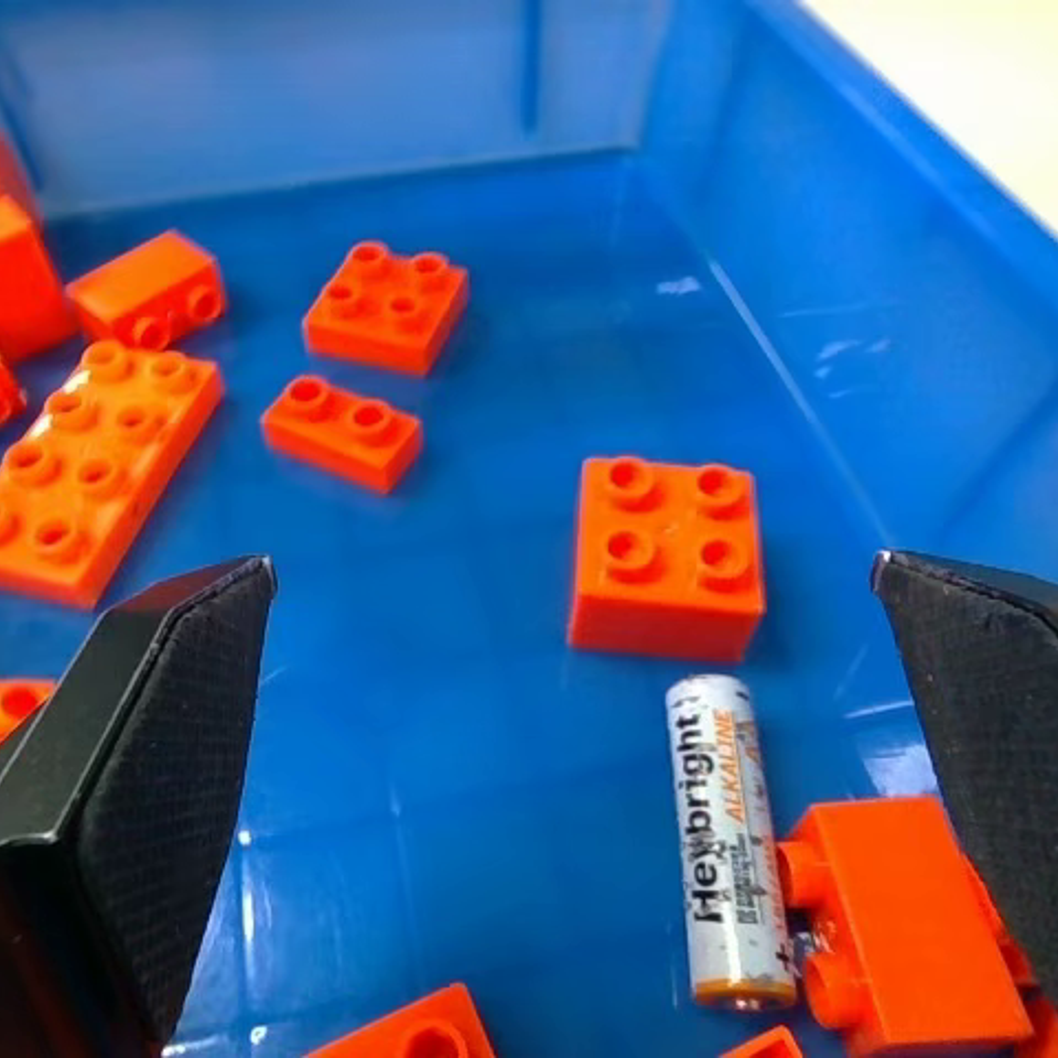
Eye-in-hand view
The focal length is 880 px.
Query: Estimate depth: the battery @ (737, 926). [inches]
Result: 5 inches
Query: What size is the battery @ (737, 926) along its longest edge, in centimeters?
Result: 5 centimeters
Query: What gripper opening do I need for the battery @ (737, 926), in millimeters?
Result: 14 millimeters
